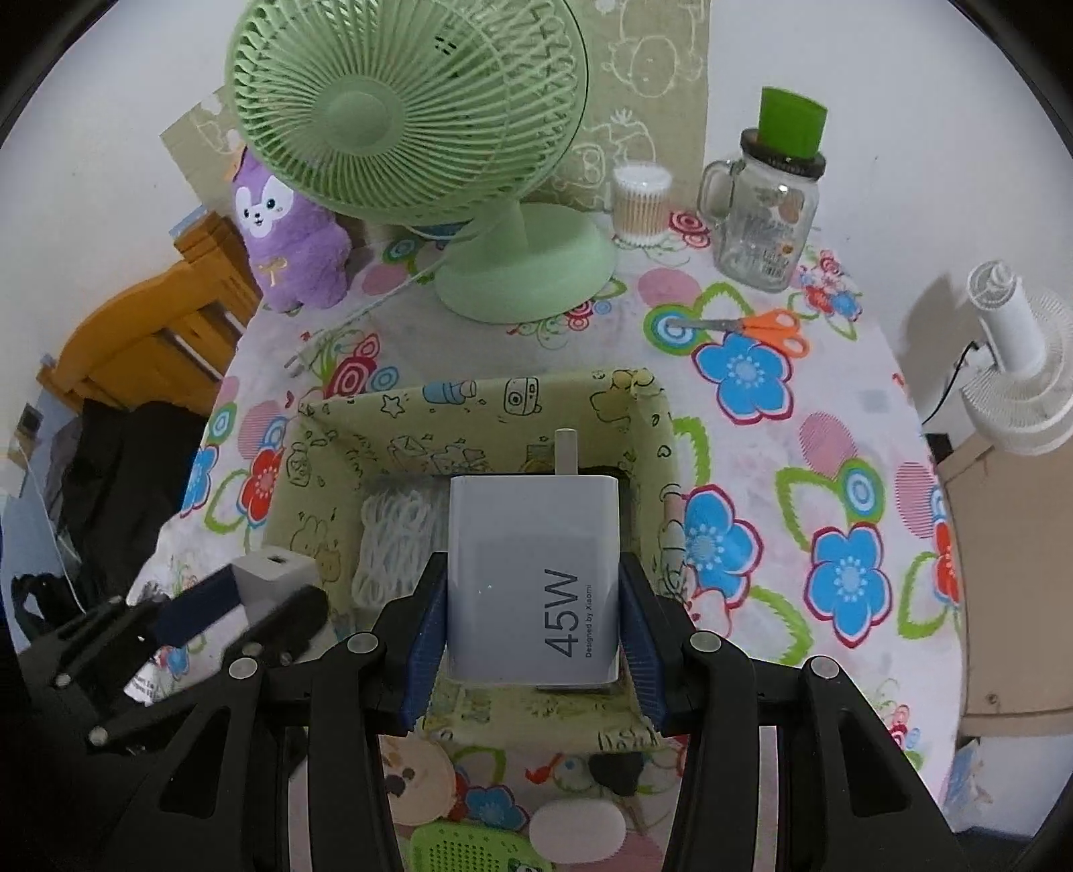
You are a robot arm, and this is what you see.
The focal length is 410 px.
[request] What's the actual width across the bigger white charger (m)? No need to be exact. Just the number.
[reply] 0.04
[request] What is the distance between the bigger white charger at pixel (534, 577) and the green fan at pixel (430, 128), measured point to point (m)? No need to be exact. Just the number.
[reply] 0.21
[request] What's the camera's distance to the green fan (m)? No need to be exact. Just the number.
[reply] 0.15
